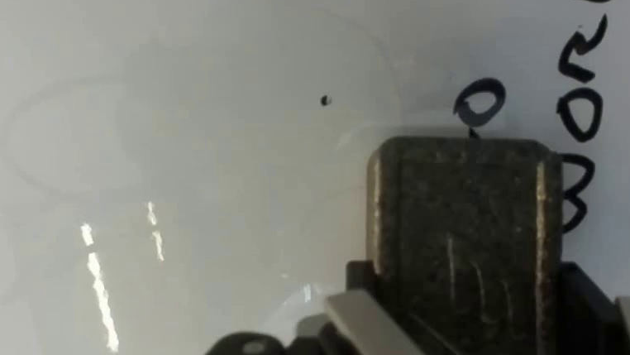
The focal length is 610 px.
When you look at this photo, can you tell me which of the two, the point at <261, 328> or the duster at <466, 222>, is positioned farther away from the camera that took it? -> The farther one is the point at <261, 328>.
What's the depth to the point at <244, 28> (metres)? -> Maybe 0.175 metres.
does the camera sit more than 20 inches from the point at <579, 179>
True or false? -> false
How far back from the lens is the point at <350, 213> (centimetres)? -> 18.7 centimetres.
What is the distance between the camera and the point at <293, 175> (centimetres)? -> 18.4 centimetres.
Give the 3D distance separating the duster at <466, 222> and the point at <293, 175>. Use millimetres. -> They're about 55 millimetres apart.
